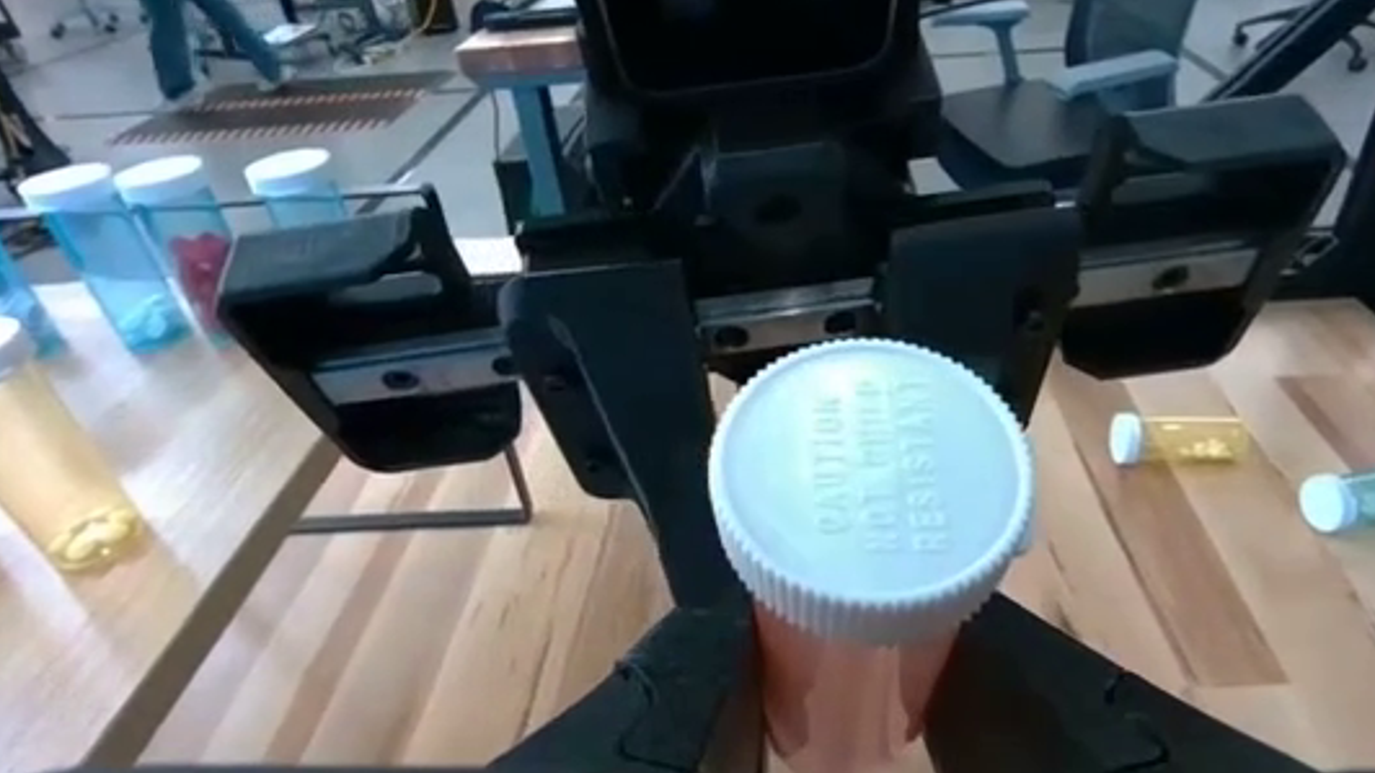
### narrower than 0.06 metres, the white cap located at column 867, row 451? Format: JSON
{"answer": true}

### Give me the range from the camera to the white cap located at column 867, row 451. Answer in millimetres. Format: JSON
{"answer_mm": 69}

